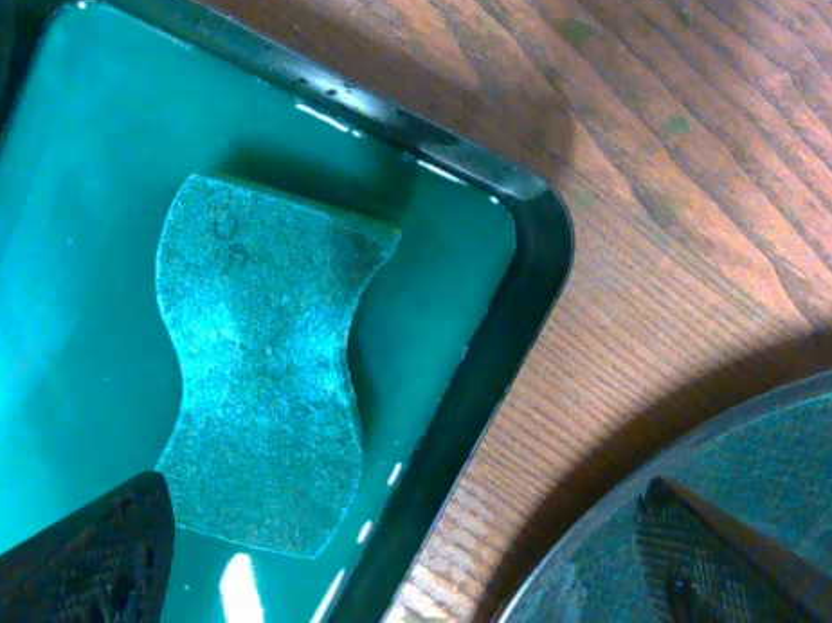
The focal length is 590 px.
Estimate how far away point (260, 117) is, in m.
0.195
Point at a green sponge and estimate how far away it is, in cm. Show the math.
Position in the image: (271, 260)
Edges: (230, 541), (285, 194)
Apparent span = √((285 − 230)² + (541 − 194)²) = 351 px
True span ≈ 11.4 cm
Depth = focal length × true span ÷ apparent span = 590 × 11.4 ÷ 351 = 19.2 cm
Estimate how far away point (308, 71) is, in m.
0.167
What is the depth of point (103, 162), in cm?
19.4
